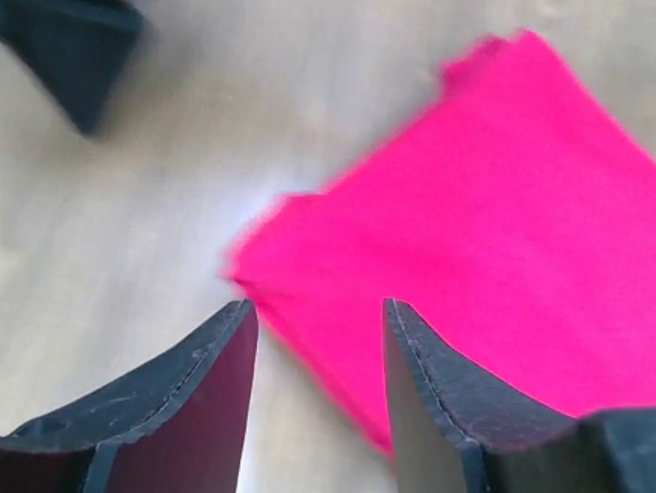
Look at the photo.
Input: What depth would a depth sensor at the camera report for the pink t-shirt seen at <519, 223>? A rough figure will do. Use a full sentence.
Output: From where the picture was taken, the pink t-shirt seen at <519, 223> is about 320mm away.
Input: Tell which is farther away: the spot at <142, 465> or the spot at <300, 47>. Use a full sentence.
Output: From the camera's viewpoint, the farther of the spot at <142, 465> and the spot at <300, 47> is the spot at <300, 47>.
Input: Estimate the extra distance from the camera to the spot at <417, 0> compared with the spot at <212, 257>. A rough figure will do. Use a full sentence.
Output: The camera's distance to the spot at <417, 0> is greater than its distance to the spot at <212, 257> by 53mm.
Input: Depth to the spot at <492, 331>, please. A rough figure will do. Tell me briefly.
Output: The camera is separated from the spot at <492, 331> by 302mm.
